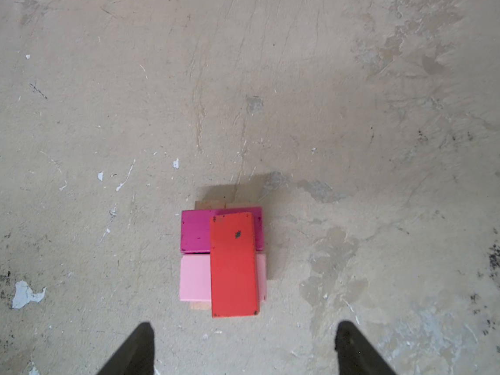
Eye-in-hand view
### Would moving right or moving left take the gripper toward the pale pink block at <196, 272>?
left

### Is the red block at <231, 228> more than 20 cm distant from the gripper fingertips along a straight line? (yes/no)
no

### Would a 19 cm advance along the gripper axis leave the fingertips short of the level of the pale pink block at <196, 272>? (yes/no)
no

